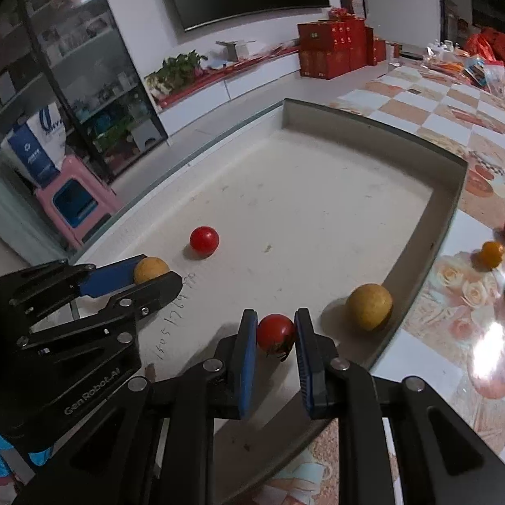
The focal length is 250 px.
Tell me the width of the small red tomato at (x=204, y=239) in the real world. No need to be exact.
Answer: approx. 2 centimeters
how far is the small red tomato at (x=204, y=239) from the tan round fruit at (x=369, y=304) in real life
No need to be exact.
Answer: approx. 11 centimeters
Say which is more distant from the camera: the tan round fruit at (x=369, y=304) or the small red tomato at (x=204, y=239).
Answer: the small red tomato
